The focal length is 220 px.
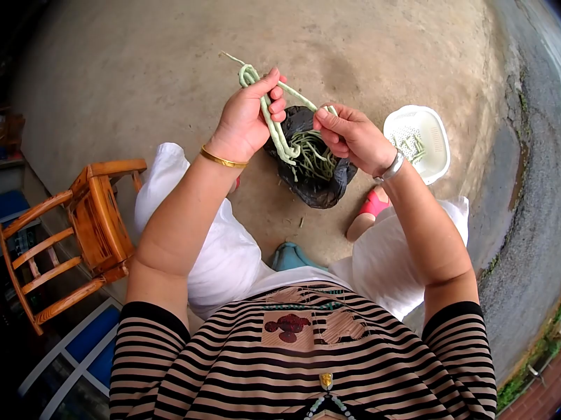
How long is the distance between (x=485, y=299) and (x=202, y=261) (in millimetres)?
1696

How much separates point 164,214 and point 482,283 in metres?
1.640

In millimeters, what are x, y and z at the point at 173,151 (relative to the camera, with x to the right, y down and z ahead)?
(-186, -102, 332)

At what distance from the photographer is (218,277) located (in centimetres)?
36.4

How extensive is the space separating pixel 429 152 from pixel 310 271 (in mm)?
642

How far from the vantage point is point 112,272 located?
516 mm

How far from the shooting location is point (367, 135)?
231 mm

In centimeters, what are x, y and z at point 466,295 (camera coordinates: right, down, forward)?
(25.5, 11.9, 19.7)

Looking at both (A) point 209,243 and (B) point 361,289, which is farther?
(B) point 361,289

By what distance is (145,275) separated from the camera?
9.17 inches

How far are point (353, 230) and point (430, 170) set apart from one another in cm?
39.0

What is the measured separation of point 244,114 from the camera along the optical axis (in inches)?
9.00

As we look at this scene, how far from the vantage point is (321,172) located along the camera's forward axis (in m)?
0.667

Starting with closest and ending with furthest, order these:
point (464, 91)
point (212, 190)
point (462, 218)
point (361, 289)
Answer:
point (212, 190)
point (462, 218)
point (361, 289)
point (464, 91)

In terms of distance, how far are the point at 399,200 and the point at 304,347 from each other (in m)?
0.223

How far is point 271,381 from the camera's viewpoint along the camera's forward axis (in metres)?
0.160

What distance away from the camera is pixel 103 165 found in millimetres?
510

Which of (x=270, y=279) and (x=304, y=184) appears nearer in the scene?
(x=270, y=279)

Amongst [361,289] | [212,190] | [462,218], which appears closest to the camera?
[212,190]

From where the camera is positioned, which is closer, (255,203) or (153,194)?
(153,194)

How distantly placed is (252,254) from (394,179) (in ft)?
1.031

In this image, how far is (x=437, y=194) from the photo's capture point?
70.1 cm

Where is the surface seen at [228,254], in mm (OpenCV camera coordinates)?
(-97, 81, 384)
